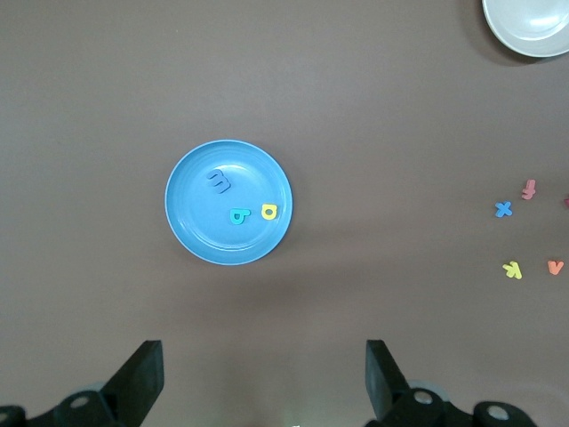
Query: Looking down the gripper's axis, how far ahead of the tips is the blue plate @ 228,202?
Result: 15.6 inches
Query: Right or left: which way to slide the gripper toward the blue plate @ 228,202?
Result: left
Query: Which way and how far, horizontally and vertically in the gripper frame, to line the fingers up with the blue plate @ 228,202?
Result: left by 3.4 inches, up by 2.0 inches
